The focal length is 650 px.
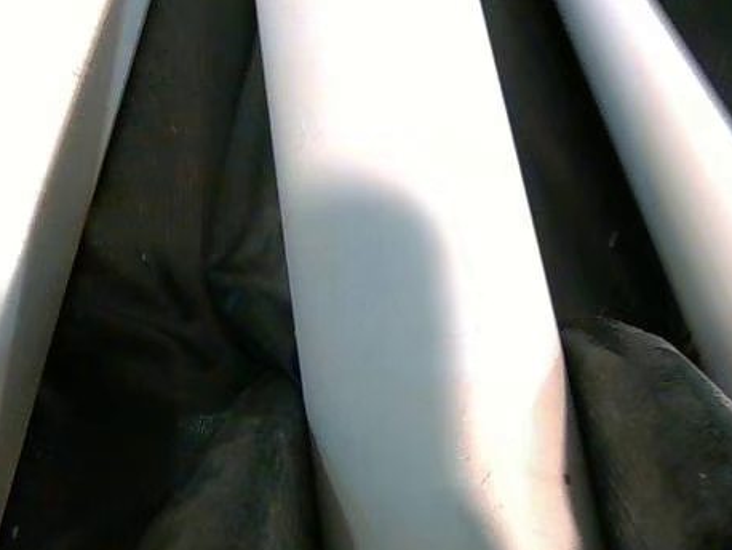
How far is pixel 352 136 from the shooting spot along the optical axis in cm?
9.3

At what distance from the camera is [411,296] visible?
0.276ft

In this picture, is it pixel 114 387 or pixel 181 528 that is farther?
pixel 114 387

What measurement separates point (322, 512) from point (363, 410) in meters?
0.01

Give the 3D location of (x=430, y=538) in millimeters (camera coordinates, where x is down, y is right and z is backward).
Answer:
(31, 8, -74)

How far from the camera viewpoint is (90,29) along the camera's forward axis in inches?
4.44

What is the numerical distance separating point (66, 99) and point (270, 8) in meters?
0.04

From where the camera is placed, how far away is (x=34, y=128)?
0.10 metres

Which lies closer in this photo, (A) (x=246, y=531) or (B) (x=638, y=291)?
(A) (x=246, y=531)

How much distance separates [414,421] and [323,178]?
1.43 inches

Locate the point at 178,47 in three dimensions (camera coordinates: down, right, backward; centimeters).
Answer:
(-4.5, -3.7, -13.0)

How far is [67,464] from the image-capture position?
9.1 cm

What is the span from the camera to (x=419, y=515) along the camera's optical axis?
75 mm

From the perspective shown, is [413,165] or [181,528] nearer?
[181,528]

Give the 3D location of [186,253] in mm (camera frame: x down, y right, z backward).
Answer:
(-3, -30, -107)

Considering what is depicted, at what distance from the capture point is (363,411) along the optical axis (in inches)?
3.15

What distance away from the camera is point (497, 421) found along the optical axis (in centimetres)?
7.8

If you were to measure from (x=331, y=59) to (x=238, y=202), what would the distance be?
2.8 cm

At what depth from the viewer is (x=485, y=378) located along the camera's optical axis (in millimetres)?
80

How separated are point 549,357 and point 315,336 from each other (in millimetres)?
31
